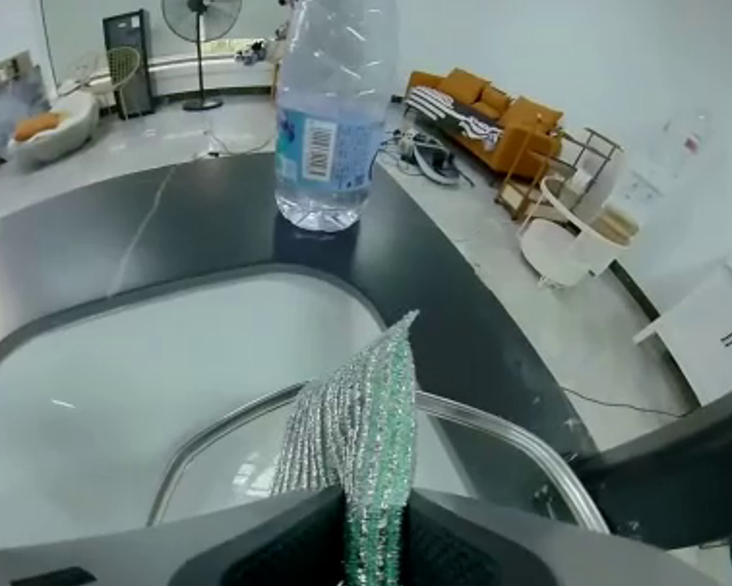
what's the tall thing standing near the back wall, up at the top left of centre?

a black standing fan

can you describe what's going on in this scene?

a gripper is holding a shiny silver and green scrubbing pad over a dark surface with a big pale inset area, and a clear plastic bottle stands just beyond it. behind that is a bright room with white walls, an orange-brown sofa, some chairs and a fan.

Between the surface at (x=638, y=277) and the surface at (x=250, y=122), which is at greater depth?

surface at (x=250, y=122)

Distance of the bottle at (x=332, y=84) from the lens? Answer in m. Number only.

0.14

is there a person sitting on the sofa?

no, there's nobody on the sofa, just cushions and a striped cloth.

